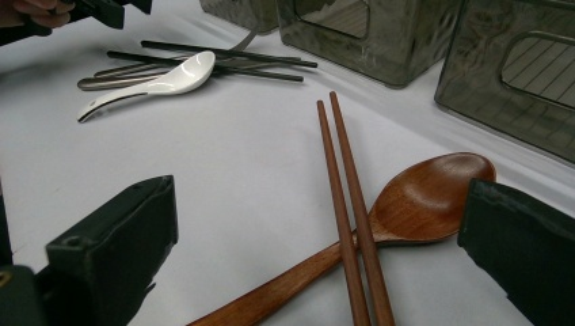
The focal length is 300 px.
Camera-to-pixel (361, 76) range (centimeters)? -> 24.8 cm
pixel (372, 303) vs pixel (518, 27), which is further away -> pixel (518, 27)
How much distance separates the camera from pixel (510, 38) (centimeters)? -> 15.2 cm
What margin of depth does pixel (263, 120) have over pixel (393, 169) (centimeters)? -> 5.0 cm
